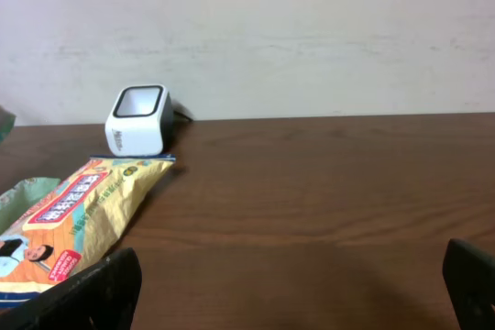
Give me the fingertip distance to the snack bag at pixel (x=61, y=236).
285 millimetres in a straight line.
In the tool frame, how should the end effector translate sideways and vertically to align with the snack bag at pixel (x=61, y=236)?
It's 214 millimetres to the left and 109 millimetres down in the gripper's frame.
